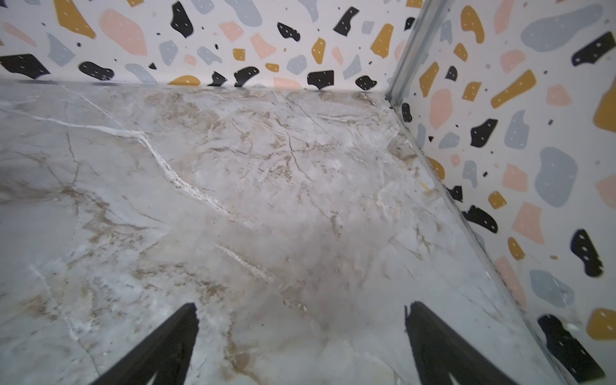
**Question:** Measure how much further back pixel (485, 250) is relative to pixel (92, 149).
**Answer:** Approximately 0.05 meters

**Question:** I'm trying to tell which is farther from the camera, pixel (209, 124) or pixel (331, 199).
**Answer:** Pixel (209, 124)

**Question:** Judging by depth only, is pixel (60, 287) nearer to the viewer than pixel (102, 51)? (yes/no)
**Answer:** Yes

**Question:** Judge whether pixel (424, 50) lies more than 0.2 meters away from the camera. (yes/no)
**Answer:** Yes

